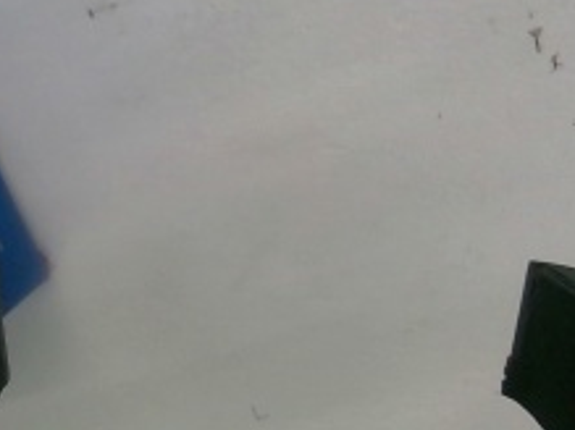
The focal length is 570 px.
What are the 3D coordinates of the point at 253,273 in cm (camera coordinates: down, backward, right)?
(2.2, -21.5, -1.3)

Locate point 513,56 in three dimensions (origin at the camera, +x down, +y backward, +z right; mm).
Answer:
(-51, -202, 72)

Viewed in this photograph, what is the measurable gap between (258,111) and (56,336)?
120 millimetres

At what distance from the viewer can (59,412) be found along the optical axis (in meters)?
0.23

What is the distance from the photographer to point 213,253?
8.37 inches

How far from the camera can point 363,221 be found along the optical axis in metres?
0.21

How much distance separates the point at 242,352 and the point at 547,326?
147 mm

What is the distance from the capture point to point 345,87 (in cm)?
20.1

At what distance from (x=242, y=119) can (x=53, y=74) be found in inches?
2.72

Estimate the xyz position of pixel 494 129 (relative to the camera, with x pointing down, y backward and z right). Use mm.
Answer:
(-28, -207, 69)

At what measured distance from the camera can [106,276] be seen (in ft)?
0.70

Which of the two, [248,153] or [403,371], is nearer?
[248,153]

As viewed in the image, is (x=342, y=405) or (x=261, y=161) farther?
(x=342, y=405)

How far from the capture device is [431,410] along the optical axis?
23.1 centimetres

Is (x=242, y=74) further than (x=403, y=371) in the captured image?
No

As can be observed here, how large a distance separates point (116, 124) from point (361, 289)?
108 millimetres

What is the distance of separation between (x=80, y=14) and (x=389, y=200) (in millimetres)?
126

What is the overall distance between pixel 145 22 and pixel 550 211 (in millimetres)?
154

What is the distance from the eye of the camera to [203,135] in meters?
0.20

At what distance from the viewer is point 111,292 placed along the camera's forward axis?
0.21 meters

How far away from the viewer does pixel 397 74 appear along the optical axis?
0.659 feet
